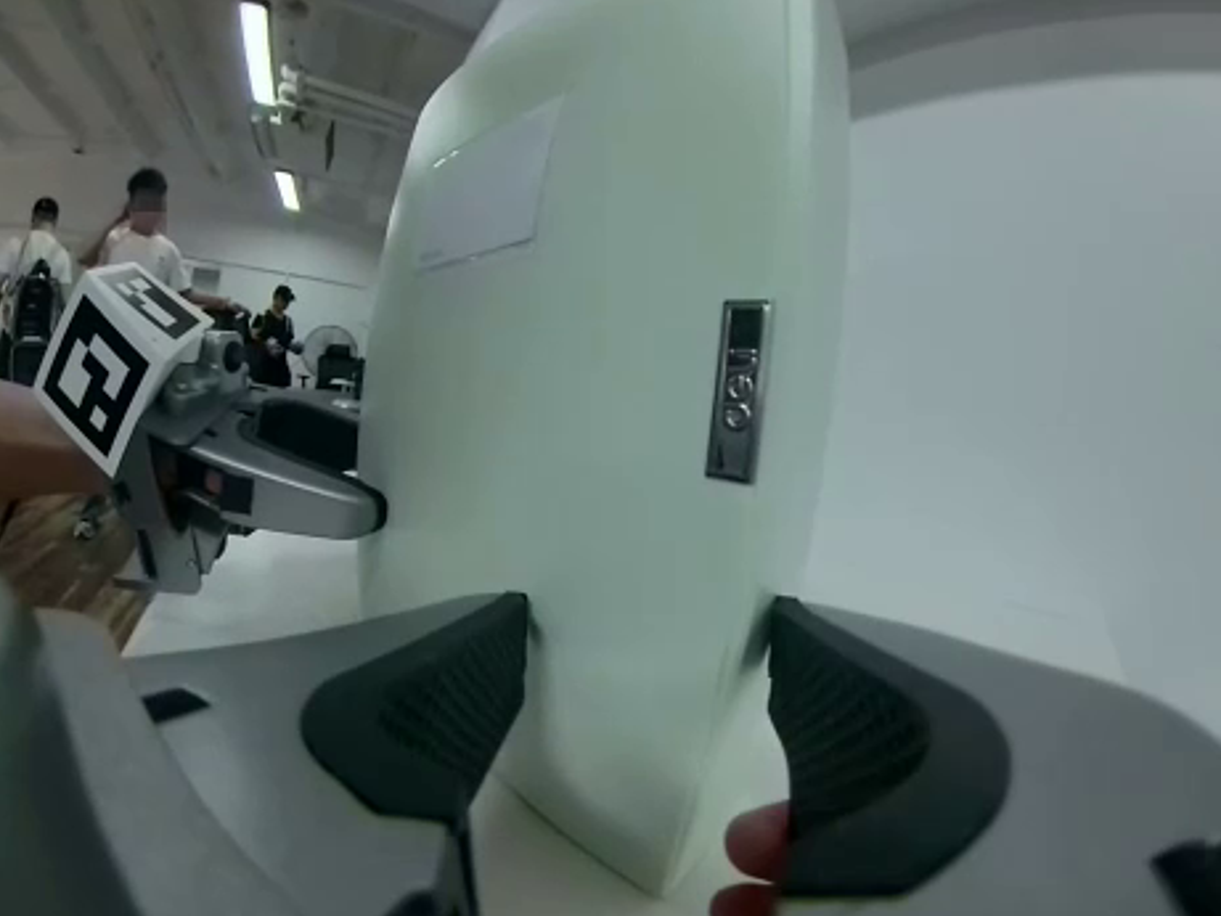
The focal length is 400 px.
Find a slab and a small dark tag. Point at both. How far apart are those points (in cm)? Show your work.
Slab: at (605, 424), depth ≈ 9.6 cm
Small dark tag: at (737, 395), depth ≈ 7.9 cm
Gap across the image ≈ 2.9 cm
Depth gap = 9.6 − 7.9 = 1.7 cm
Total distance = √(gap across the image² + depth gap²) = √(2.9² + 1.7²) = 3.4 cm
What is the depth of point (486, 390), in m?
0.116
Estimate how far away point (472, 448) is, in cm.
11.7
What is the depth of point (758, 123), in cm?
8.0
